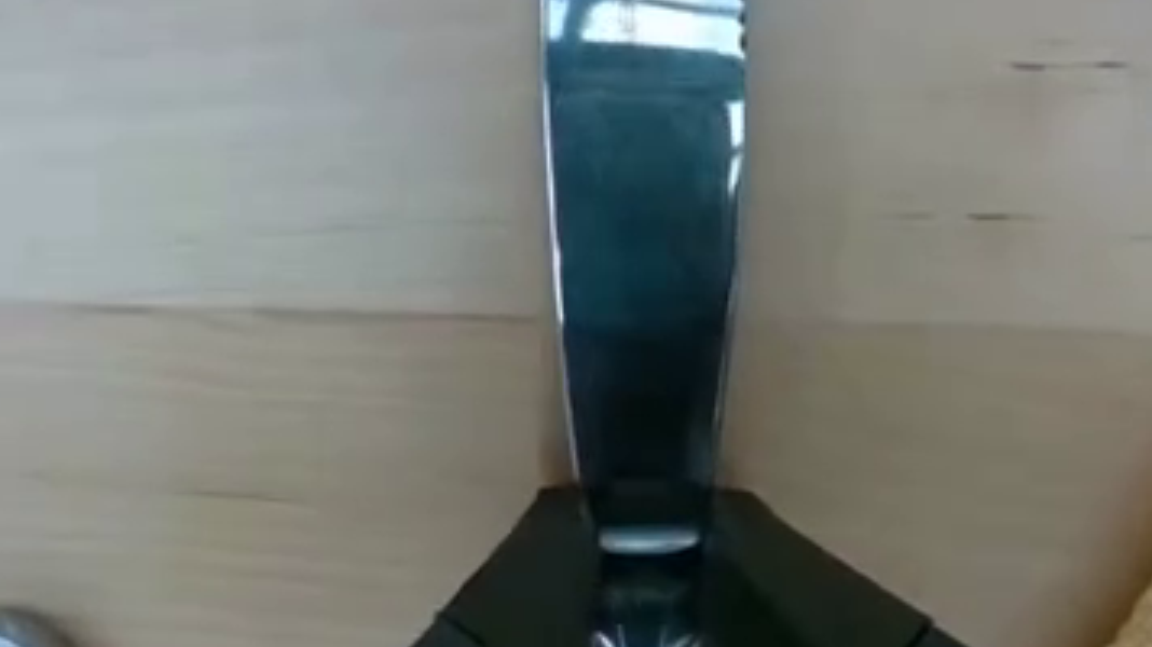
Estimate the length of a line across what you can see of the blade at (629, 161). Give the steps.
Physical size: about 1.5 cm
Endpoints: (551, 161), (739, 161)
Size in pixels = 739 - 551 = 188 px
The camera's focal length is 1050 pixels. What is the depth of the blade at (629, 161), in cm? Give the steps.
Distance from the camera = focal length * physical size / size in pixels = 1050 * 1.5 / 188 = 8.4 cm
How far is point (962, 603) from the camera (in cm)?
8.8
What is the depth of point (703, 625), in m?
0.095
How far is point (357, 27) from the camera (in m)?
0.082
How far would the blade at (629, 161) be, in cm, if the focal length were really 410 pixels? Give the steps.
Distance from the camera = focal length * physical size / size in pixels = 410 * 1.5 / 188 = 3.3 cm
